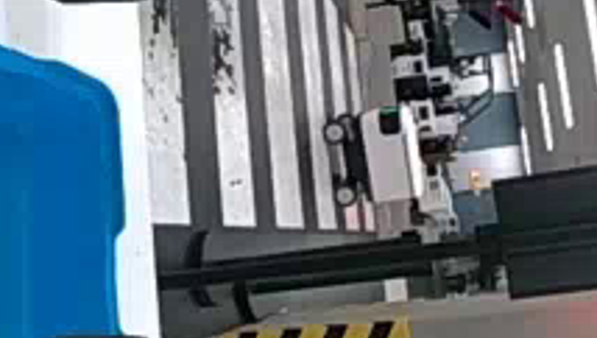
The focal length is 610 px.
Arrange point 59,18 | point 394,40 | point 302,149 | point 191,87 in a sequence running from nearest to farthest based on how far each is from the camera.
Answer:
point 59,18, point 191,87, point 302,149, point 394,40

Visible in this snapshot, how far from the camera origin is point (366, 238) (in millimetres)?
6050

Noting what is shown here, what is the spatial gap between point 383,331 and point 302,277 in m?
0.536

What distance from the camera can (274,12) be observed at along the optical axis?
12.935ft

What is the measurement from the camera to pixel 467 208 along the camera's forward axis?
7422mm

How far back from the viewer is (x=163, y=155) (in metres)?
2.335

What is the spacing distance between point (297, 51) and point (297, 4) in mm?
415

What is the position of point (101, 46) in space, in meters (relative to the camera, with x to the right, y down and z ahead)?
(-0.202, -0.128, 0.654)

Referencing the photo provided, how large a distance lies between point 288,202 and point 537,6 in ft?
15.135

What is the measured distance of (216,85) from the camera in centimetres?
290.1

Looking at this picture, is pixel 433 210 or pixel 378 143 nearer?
pixel 378 143

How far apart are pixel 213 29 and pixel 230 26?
9.29 inches

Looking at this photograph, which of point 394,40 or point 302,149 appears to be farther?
point 394,40

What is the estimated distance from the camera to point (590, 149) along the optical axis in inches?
260.58

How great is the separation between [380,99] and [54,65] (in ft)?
23.289

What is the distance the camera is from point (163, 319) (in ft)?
7.169

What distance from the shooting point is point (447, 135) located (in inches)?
293.78

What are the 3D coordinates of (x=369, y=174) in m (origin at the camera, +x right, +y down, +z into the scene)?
(0.582, 0.044, 4.857)

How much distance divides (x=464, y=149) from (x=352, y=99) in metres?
2.027

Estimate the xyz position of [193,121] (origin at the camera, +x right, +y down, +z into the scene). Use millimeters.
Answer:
(-432, -201, 2617)

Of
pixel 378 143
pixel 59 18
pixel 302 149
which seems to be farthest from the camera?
pixel 378 143

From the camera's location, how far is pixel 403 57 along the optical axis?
24.278ft

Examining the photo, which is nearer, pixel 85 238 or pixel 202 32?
pixel 85 238
